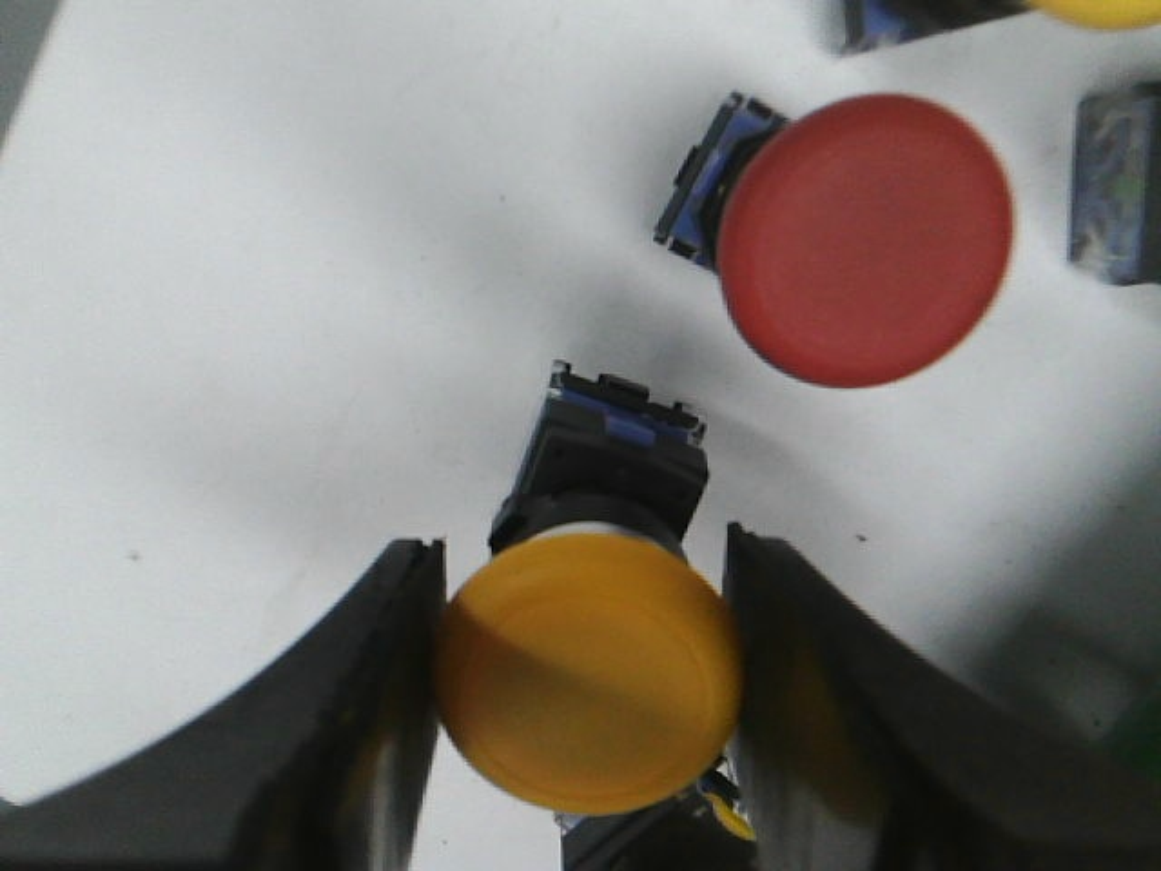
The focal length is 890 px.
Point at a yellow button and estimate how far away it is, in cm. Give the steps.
Pixel: (590, 654)
Edges: (436, 674), (741, 674)
Size in pixels = 741 − 436 = 305 px
True size ≈ 3.8 cm
Depth = focal length × true size / size in pixels = 890 × 3.8 / 305 = 11.1 cm
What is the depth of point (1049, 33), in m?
0.177
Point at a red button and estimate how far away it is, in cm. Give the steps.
Pixel: (864, 240)
Edges: (768, 143), (961, 336)
Size in pixels = √((961 − 768)² + (336 − 143)²) = 273 px
True size ≈ 3.7 cm
Depth = focal length × true size / size in pixels = 890 × 3.7 / 273 = 12.1 cm
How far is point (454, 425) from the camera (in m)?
0.200
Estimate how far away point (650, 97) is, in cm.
17.9
